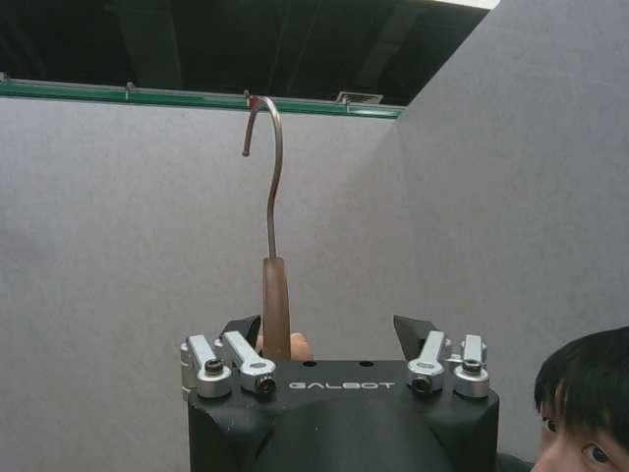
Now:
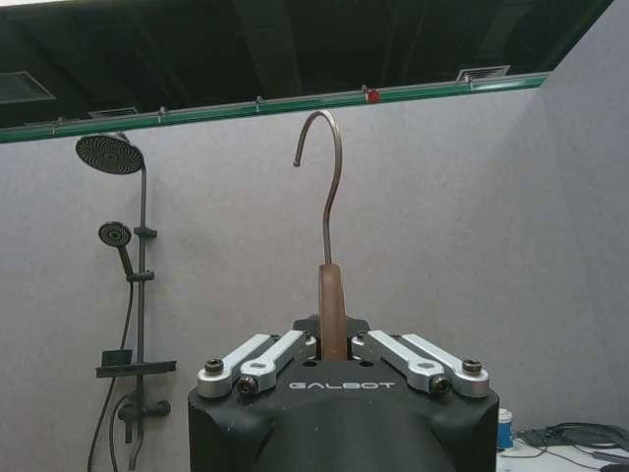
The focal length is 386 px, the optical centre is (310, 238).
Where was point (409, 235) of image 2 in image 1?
[266, 249]
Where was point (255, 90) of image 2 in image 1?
[125, 76]
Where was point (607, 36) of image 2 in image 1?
[446, 85]
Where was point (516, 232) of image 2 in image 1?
[367, 252]
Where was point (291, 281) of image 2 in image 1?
[131, 293]
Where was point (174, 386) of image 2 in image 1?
out of view
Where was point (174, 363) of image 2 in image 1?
out of view
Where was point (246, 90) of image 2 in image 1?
[114, 74]
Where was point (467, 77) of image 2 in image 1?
[345, 99]
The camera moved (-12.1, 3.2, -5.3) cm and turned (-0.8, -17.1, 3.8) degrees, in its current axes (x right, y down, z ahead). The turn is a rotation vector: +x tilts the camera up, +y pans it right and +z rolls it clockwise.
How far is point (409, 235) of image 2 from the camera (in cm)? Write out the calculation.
Match in image 1: (266, 249)
Lens distortion: small
Without the rotation = (266, 249) rotated by (0.8, 17.1, -3.8) degrees = (383, 243)
Parallax in x = 383 - 409 = -26 px
Pixels from centre = 383 - 310 = 73 px
Depth = (focal length × move right - pixels from centre × move ahead) / parallax = (386 × (-12.1) - 73 × (-5.3)) / (-26) = (-4670.6 - (-386.9)) / (-26) = -4283.7 / (-26) = 164.8 cm
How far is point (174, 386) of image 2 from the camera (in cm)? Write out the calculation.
Match in image 1: out of view, so can't triangulate
Estimated depth ≈ 152.6 cm
